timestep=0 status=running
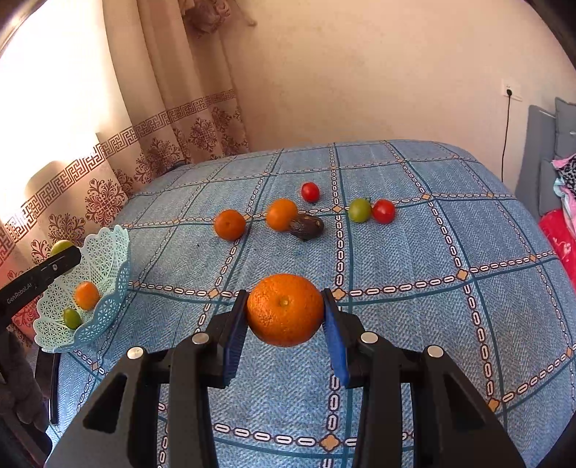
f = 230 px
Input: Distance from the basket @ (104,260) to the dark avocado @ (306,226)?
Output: Approx. 31.2 cm
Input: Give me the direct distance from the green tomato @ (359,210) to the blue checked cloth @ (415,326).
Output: Approx. 14.3 cm
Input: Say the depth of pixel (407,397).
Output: Approx. 10.9 cm
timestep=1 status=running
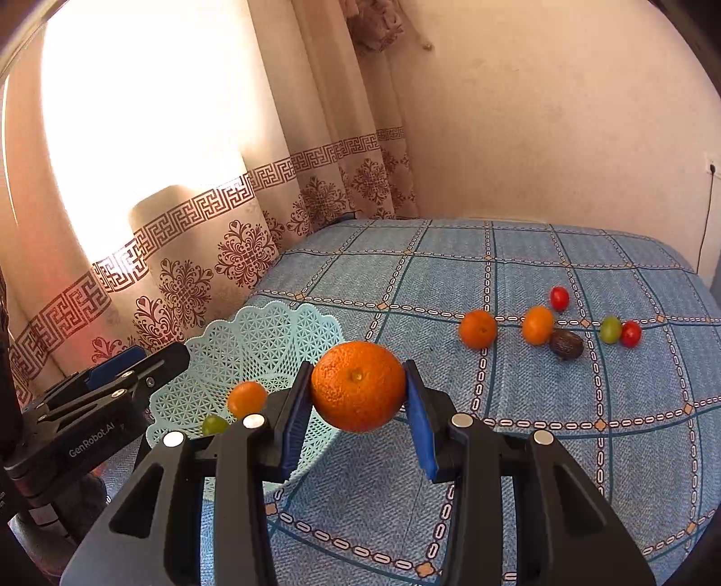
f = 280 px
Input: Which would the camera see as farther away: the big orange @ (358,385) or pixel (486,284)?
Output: Pixel (486,284)
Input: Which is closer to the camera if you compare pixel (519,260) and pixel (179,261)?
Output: Pixel (519,260)
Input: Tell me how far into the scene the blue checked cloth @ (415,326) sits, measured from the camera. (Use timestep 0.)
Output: Approx. 15.0 cm
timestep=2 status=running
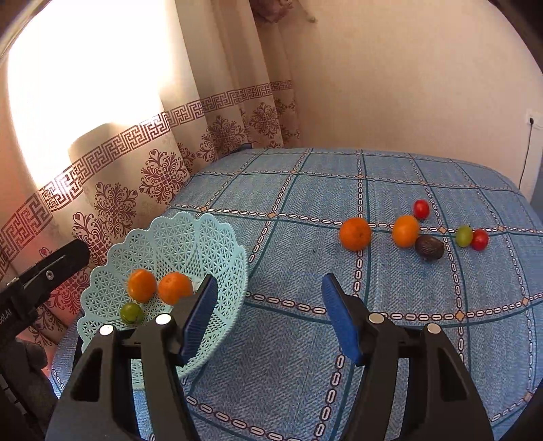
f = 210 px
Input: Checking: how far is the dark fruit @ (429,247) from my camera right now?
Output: Approx. 17.6 cm
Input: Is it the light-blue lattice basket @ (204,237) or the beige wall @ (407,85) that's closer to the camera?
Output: The light-blue lattice basket
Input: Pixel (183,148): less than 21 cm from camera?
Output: Nope
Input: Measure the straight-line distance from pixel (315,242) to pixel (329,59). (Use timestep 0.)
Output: Approx. 97.4 cm
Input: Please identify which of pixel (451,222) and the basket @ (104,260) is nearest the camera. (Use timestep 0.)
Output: Pixel (451,222)
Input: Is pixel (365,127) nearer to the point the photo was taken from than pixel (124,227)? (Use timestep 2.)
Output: Nope
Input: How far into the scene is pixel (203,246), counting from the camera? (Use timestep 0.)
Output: Approx. 28.0 cm
